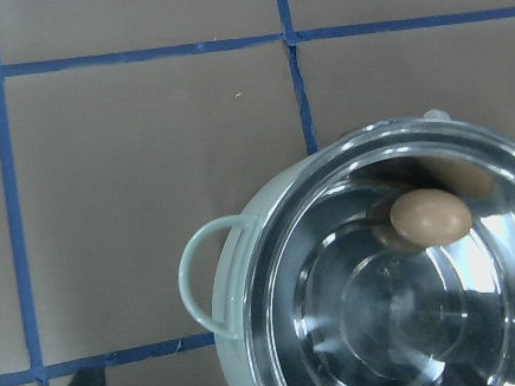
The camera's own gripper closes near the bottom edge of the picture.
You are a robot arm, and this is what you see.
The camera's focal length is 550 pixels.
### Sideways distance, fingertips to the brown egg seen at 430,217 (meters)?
Close to 0.134 meters right.

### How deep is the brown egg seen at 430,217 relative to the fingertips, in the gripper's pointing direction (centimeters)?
Approximately 23.7 centimeters.

